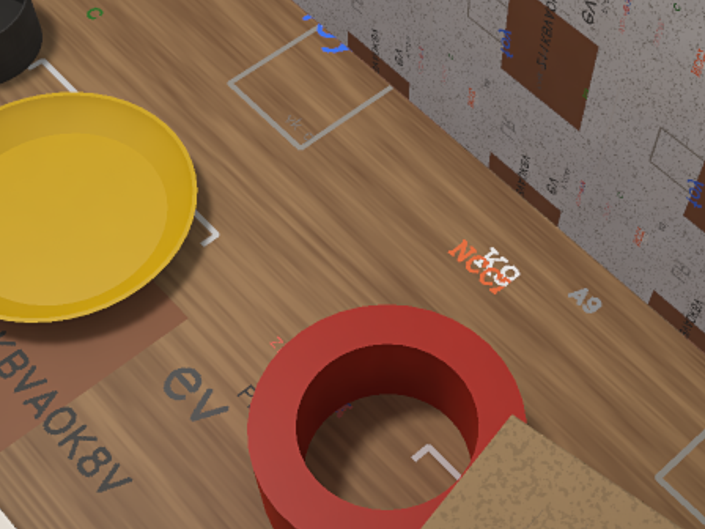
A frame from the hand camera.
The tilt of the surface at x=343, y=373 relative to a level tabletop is 90 degrees.
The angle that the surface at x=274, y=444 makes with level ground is 0 degrees.
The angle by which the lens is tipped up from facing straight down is 34 degrees.
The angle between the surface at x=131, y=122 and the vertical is 49 degrees.
